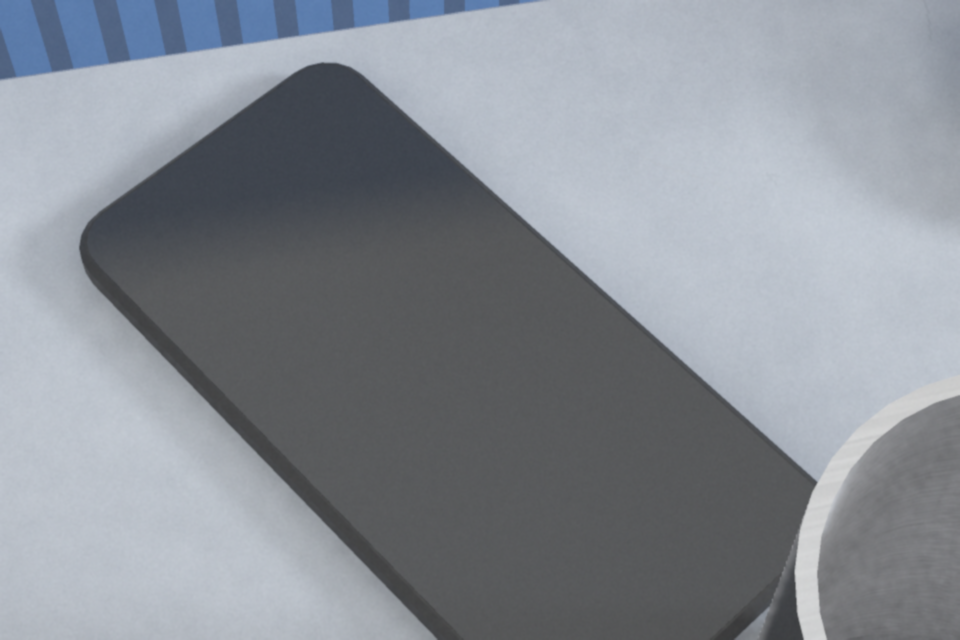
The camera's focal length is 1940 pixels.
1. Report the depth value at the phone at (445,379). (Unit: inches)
Around 15.4 inches.
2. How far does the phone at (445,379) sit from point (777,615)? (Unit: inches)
approx 4.9 inches
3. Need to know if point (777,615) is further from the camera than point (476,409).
no
